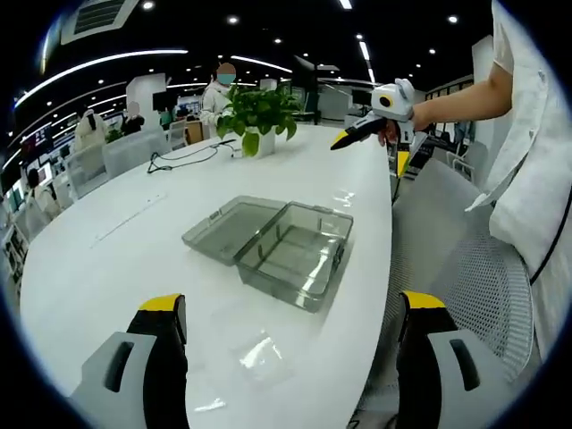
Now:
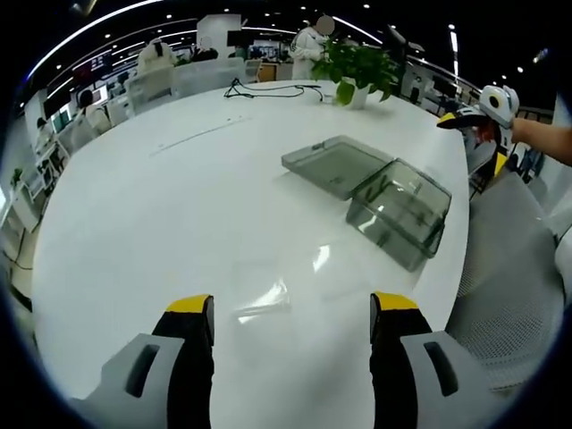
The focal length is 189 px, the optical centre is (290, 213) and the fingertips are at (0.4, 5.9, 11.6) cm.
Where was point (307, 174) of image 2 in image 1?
[203, 249]
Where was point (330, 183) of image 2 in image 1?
[220, 253]
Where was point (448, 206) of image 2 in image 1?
[348, 230]
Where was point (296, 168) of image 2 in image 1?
[194, 245]
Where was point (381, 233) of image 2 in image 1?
[270, 289]
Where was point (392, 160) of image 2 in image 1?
[284, 206]
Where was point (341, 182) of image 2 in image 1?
[230, 249]
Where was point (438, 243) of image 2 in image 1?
[332, 278]
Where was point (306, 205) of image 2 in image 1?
[208, 275]
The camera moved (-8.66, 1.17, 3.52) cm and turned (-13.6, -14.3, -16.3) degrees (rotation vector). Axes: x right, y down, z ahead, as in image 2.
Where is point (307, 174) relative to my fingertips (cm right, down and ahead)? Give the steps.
Same point in image 1: (203, 249)
Lens distortion: too large to triangulate
Estimated depth ≈ 24.0 cm
Right of the camera = (x - centre x) × depth / focal length = (307 - 290) × 24.0 / 189 = 2.2 cm
Down from the camera = (y - centre y) × depth / focal length = (174 - 213) × 24.0 / 189 = -5.0 cm
From the fingertips = (right, down, depth) - fingertips = (2.2, -5.0, 24.0) - (0.4, 5.9, 11.6) = (1.8, -10.9, 12.4) cm
Between the fingers? no
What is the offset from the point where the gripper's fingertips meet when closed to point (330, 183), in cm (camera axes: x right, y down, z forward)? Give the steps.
Same point in image 1: (220, 253)
Lens distortion: too large to triangulate
Estimated depth ≈ 23.5 cm
Right of the camera = (x - centre x) × depth / focal length = (330 - 290) × 23.5 / 189 = 5.0 cm
Down from the camera = (y - centre y) × depth / focal length = (183 - 213) × 23.5 / 189 = -3.7 cm
From the fingertips = (right, down, depth) - fingertips = (5.0, -3.7, 23.5) - (0.4, 5.9, 11.6) = (4.6, -9.6, 11.9) cm
Between the fingers? no
